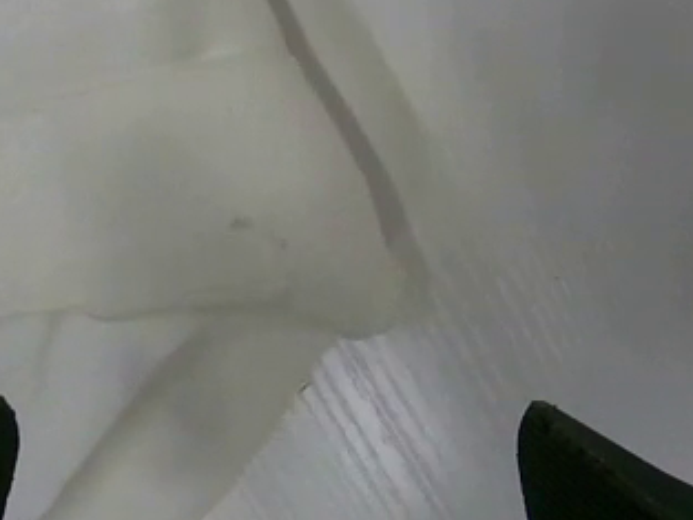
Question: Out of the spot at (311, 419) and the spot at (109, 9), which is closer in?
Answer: spot at (109, 9)

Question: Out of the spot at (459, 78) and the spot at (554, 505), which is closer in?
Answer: spot at (554, 505)

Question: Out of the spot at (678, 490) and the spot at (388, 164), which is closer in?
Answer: spot at (678, 490)

